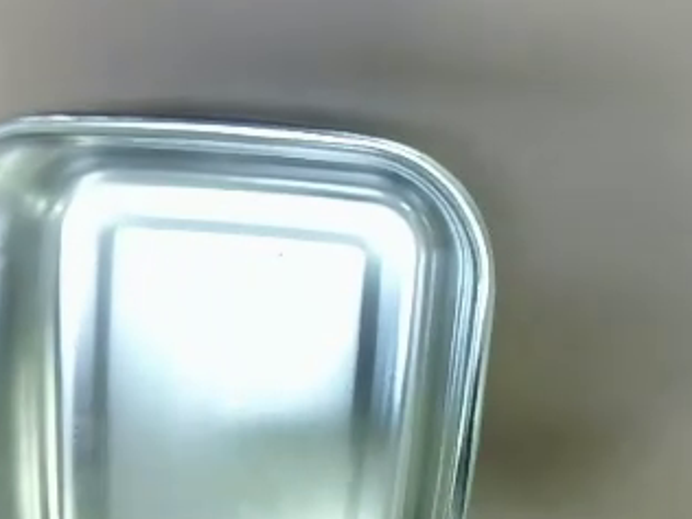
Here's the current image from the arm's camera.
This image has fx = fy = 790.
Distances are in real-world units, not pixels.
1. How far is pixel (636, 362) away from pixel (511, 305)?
About 0.04 meters
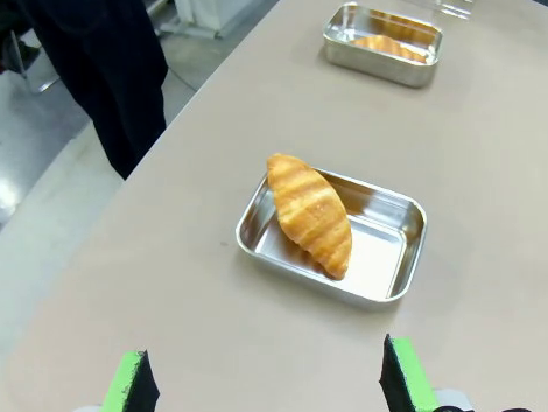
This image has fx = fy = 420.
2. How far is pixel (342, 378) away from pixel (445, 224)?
About 0.23 meters
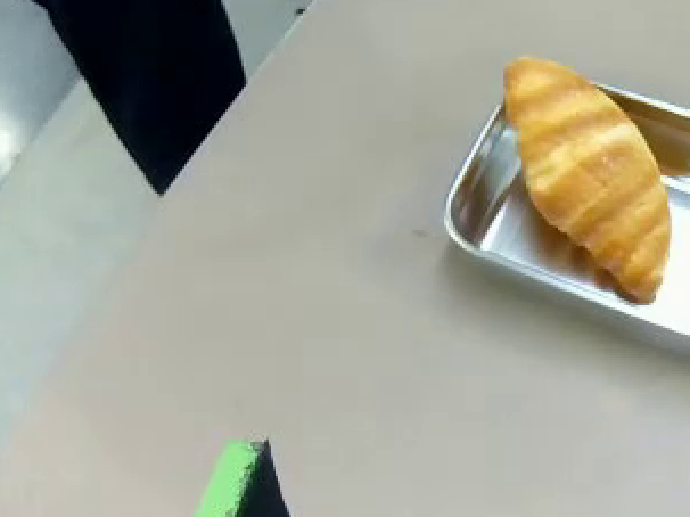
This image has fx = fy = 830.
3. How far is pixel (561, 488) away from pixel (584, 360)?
About 0.07 meters
